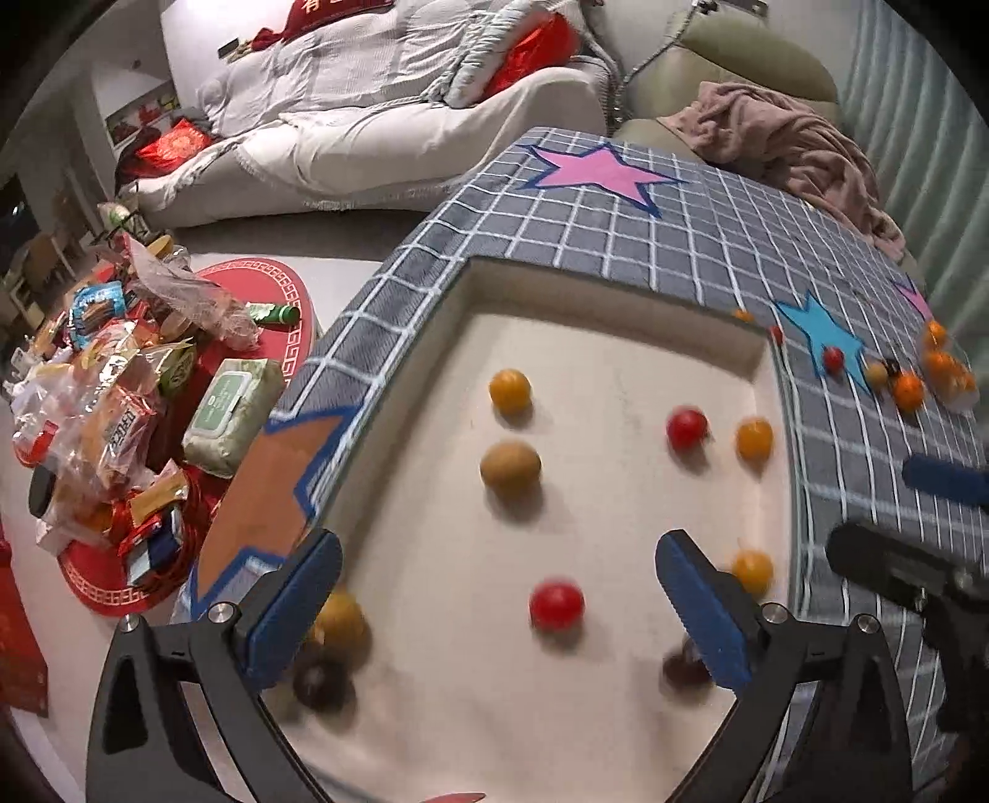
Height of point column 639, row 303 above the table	2.1 centimeters
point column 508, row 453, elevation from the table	2.4 centimeters
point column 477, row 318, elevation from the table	0.0 centimeters
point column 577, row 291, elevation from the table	1.9 centimeters
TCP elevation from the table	4.2 centimeters
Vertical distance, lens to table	17.2 centimeters
